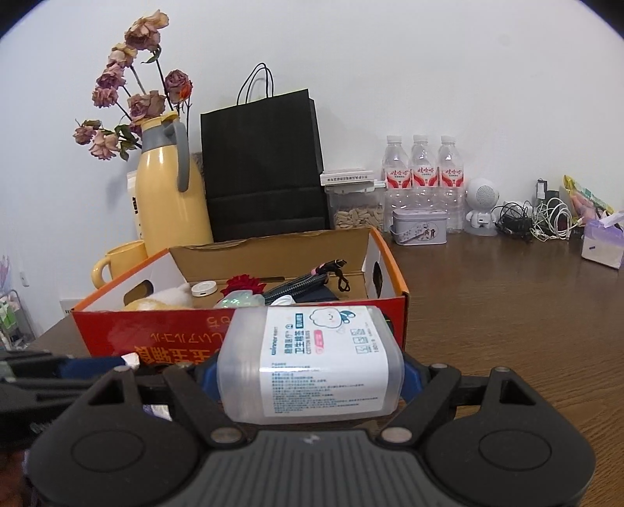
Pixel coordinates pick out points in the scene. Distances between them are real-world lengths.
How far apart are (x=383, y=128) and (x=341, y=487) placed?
2.220 ft

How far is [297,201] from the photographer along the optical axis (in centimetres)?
55.8

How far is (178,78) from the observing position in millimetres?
422

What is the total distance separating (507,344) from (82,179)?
1165 millimetres

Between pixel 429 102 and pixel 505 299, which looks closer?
pixel 505 299

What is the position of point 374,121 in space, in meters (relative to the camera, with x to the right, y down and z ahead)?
(0.140, -0.362, 0.573)

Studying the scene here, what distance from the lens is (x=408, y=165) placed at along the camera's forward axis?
572 mm

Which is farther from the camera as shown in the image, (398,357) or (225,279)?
(225,279)

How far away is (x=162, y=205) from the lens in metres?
0.448

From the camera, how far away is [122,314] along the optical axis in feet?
0.693

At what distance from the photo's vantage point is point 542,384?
16.7 cm

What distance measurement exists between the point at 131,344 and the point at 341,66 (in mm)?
671

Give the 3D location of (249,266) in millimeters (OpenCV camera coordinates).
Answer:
(-94, -22, 428)

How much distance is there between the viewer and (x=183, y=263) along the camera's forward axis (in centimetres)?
43.5

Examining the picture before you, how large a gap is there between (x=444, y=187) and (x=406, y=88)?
248 mm

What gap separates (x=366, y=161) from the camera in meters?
0.614

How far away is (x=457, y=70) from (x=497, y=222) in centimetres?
38.3

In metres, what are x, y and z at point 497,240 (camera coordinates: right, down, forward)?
(0.395, -0.088, 0.527)

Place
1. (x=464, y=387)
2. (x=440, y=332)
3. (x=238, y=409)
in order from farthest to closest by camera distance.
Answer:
(x=440, y=332) → (x=238, y=409) → (x=464, y=387)

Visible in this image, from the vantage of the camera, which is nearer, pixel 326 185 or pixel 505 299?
pixel 505 299

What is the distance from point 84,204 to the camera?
0.747 meters

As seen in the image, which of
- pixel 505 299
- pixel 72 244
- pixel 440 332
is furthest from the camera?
pixel 72 244

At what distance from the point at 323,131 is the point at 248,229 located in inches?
11.10
